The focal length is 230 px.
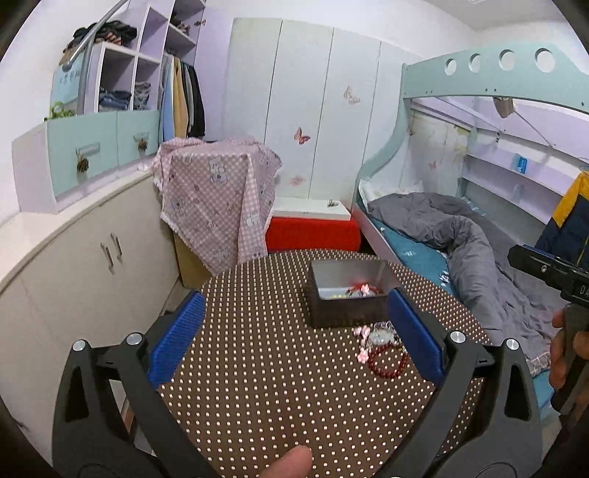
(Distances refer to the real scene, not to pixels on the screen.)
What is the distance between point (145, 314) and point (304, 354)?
3.036 ft

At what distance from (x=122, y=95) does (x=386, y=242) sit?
156.5 cm

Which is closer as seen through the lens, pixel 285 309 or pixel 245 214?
pixel 285 309

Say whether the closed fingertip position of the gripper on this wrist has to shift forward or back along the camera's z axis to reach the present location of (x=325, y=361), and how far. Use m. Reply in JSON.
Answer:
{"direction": "forward", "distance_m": 0.139}

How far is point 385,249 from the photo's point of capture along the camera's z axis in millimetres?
1262

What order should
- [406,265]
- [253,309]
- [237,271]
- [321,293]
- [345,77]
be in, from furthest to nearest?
[345,77]
[406,265]
[237,271]
[321,293]
[253,309]

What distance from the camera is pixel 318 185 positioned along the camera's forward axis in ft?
5.944

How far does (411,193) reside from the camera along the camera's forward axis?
5.258 feet

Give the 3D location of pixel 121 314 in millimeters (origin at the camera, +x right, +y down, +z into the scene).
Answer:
(-670, 334, 634)

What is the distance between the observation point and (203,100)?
4.423 feet

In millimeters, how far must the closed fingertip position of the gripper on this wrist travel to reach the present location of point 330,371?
203

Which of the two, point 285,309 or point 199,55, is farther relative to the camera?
point 199,55

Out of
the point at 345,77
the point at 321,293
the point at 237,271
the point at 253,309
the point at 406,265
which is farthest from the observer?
the point at 345,77

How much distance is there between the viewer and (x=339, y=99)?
1.510m

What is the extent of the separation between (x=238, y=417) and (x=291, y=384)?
0.081 metres

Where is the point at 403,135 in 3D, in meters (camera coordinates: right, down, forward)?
(0.890, -0.759, 1.617)

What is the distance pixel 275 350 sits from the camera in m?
0.278

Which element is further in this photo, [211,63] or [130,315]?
[211,63]

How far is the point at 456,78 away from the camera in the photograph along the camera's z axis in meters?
0.831

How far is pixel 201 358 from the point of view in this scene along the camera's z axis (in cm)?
24.8

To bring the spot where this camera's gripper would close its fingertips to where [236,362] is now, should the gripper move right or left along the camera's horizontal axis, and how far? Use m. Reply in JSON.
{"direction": "left", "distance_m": 0.078}

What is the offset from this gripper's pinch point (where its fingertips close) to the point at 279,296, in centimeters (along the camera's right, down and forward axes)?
(-2.8, 8.5, 25.1)

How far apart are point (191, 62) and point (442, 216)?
2015 mm

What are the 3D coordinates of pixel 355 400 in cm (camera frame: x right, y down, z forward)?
(7.3, 21.4, 21.2)

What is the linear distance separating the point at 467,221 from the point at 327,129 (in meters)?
1.181

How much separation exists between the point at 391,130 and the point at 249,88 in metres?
1.170

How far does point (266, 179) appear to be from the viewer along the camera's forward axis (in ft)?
4.658
